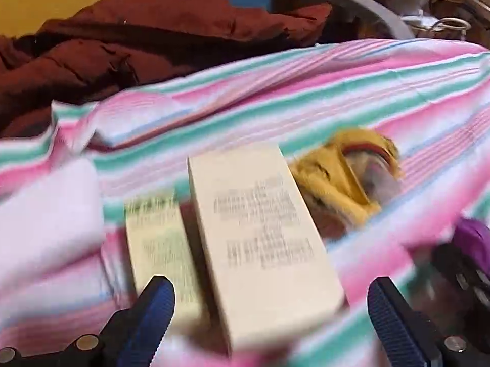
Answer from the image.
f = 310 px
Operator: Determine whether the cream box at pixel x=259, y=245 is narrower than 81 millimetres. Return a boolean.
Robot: true
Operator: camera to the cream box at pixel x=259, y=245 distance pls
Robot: Close to 13.0 centimetres.
